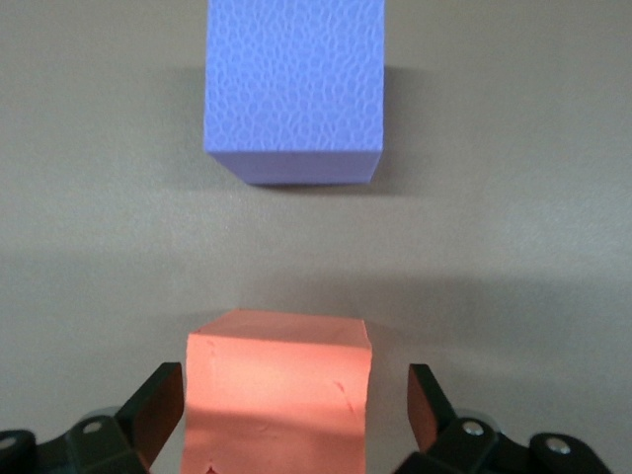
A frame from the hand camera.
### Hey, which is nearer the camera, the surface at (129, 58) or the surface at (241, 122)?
The surface at (241, 122)

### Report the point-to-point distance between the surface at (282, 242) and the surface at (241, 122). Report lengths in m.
0.069 m

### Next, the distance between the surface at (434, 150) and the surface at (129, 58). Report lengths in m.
0.158 m

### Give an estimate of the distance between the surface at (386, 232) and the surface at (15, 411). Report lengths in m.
0.201 m

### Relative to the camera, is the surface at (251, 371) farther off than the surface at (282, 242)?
No

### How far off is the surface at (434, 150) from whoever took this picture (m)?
0.182 m

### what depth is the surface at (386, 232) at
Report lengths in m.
0.182 m

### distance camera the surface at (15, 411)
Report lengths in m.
0.187 m

